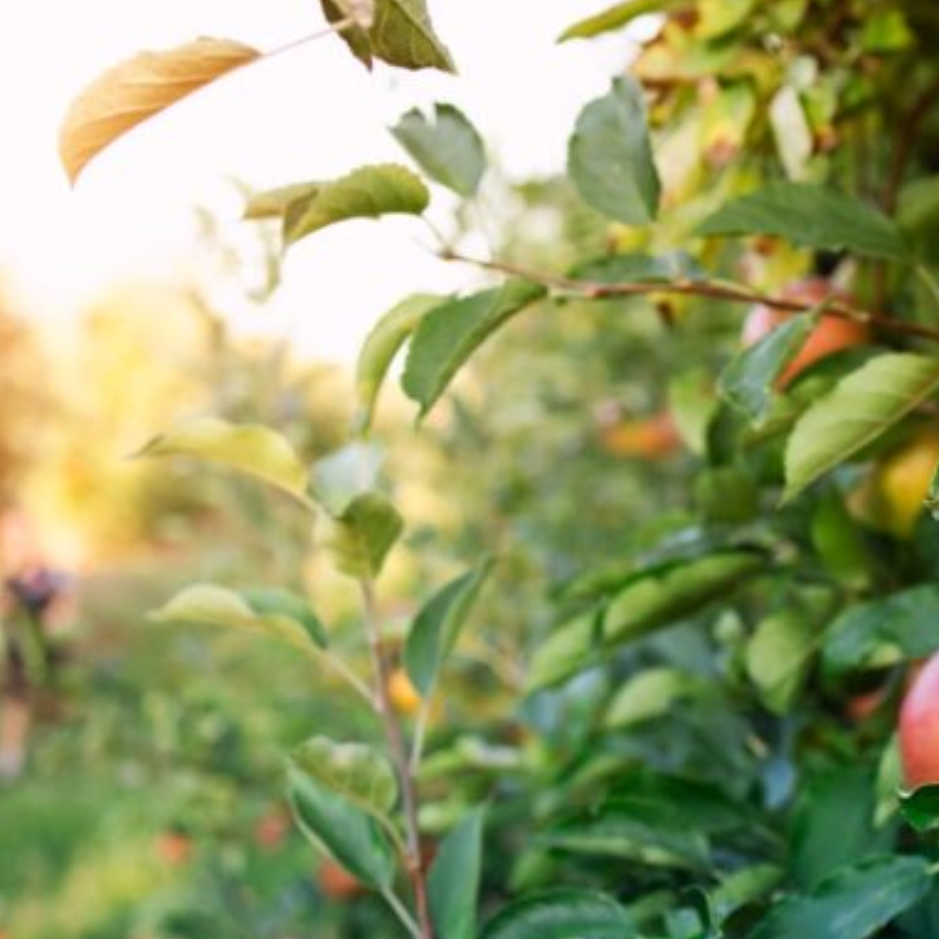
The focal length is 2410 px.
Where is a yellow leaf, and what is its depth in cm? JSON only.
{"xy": [141, 94], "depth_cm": 78.9}
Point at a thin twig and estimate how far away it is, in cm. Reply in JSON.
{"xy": [738, 299], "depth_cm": 88.3}
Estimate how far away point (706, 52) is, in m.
1.069
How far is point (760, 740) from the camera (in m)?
1.143
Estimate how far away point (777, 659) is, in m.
1.001
